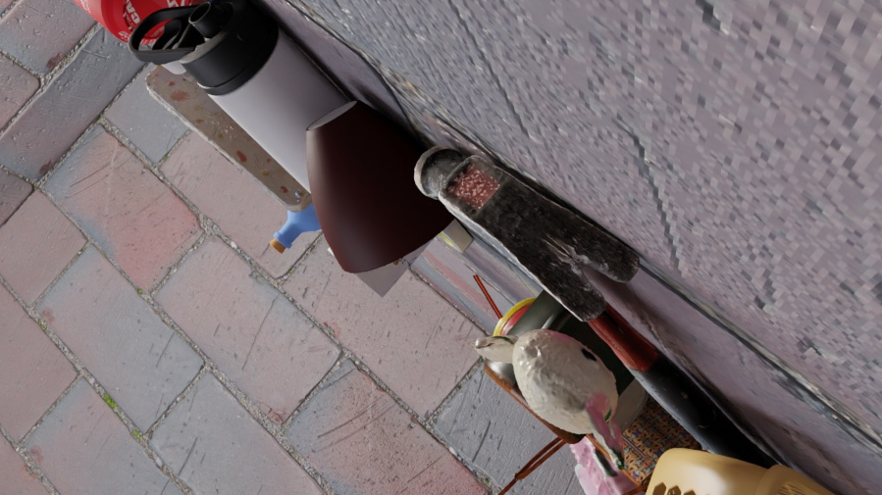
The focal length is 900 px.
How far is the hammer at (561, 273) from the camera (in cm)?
50.2
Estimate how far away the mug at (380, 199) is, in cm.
57.4
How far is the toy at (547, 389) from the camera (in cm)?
49.1
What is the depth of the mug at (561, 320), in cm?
59.8
